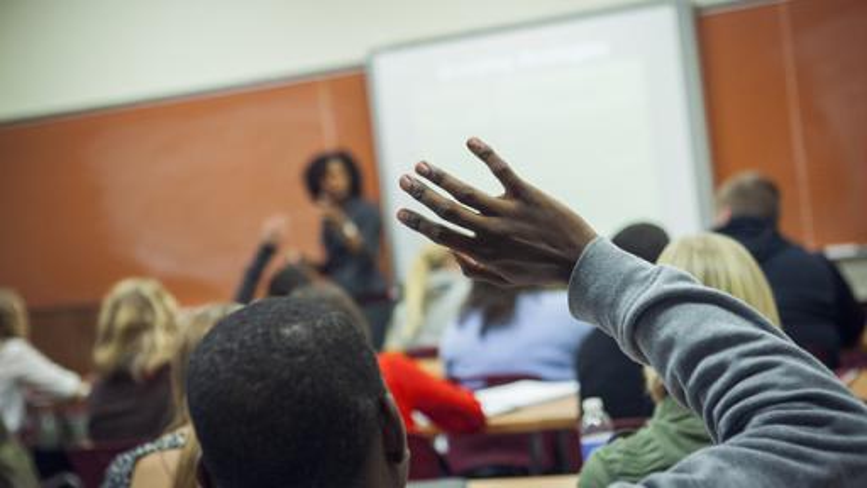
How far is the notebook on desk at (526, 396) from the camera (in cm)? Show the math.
Edge pixels: (480, 405), (576, 381)
Actual span ≈ 32.5 cm
Apparent span = √((576 - 480)² + (405 - 381)²) = 99 px
Focal length ≈ 1040 px
Depth = focal length × actual span / apparent span = 1040 × 32.5 / 99 = 341.4 cm
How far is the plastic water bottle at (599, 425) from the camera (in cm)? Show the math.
Edge pixels: (585, 398), (587, 459)
Actual span ≈ 15.4 cm
Apparent span = √((587 - 585)² + (459 - 398)²) = 61 px
Depth = focal length × actual span / apparent span = 1040 × 15.4 / 61 = 262.6 cm
